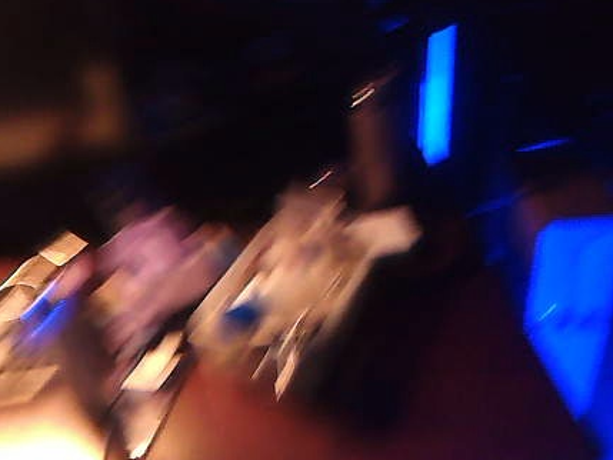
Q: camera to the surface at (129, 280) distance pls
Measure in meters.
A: 0.834
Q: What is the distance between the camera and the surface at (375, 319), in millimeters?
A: 822
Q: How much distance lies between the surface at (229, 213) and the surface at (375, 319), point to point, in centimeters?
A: 31.2
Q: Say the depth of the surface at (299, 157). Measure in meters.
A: 1.120
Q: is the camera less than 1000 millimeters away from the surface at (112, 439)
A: yes
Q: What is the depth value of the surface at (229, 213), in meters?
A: 1.011
